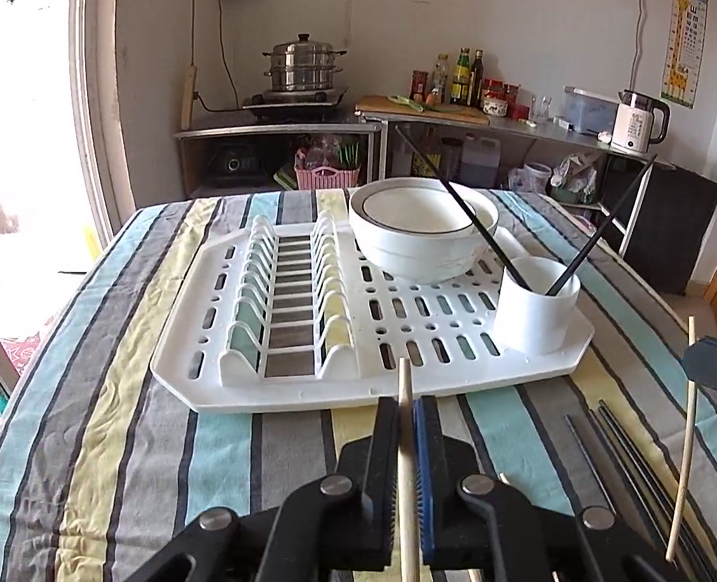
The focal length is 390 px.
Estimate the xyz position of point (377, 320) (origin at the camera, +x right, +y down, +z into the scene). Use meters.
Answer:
(0.017, 0.027, 0.352)

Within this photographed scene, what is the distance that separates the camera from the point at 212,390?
0.892ft

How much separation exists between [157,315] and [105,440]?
152 millimetres

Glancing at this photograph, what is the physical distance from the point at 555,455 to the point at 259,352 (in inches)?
9.60

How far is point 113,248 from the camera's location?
0.491 metres

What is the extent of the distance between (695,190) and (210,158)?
2184 mm

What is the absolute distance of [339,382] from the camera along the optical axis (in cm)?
28.5

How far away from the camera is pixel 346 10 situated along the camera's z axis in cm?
132.3

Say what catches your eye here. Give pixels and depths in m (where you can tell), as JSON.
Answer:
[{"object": "white drying rack", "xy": [296, 398], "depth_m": 0.268}, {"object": "steel counter", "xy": [474, 124], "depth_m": 1.123}, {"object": "pale wooden chopstick", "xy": [405, 378]}, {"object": "white cup", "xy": [538, 315], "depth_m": 0.286}]

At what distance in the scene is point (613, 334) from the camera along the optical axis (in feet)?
1.124

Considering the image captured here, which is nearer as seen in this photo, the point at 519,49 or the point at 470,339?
the point at 470,339

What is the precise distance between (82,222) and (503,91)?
1.661 metres

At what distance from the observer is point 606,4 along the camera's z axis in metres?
1.104

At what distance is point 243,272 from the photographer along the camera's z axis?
395 millimetres

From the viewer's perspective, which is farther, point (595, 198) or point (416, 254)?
point (595, 198)

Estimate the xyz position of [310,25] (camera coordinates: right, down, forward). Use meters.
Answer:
(-0.235, -1.117, 1.366)

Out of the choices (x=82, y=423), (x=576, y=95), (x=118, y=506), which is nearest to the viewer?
(x=118, y=506)

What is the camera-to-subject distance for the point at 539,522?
0.197 ft
